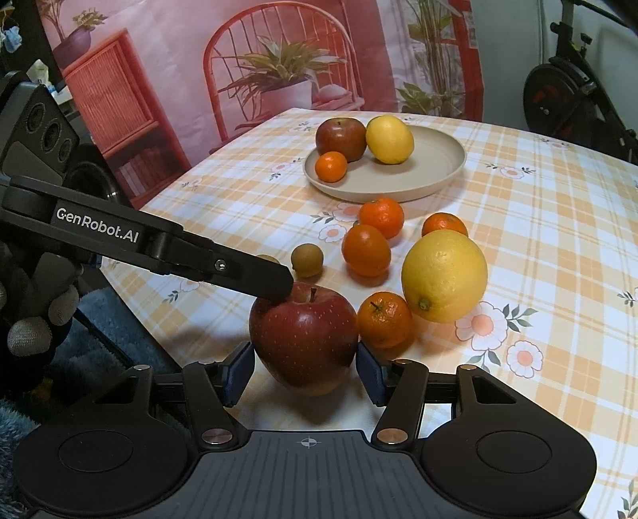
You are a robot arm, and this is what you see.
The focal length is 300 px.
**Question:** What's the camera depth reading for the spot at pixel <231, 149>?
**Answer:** 560 millimetres

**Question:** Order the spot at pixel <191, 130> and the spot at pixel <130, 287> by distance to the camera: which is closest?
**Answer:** The spot at pixel <130, 287>

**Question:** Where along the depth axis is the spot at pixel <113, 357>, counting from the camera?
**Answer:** 251 millimetres

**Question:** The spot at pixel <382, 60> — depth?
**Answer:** 675 millimetres

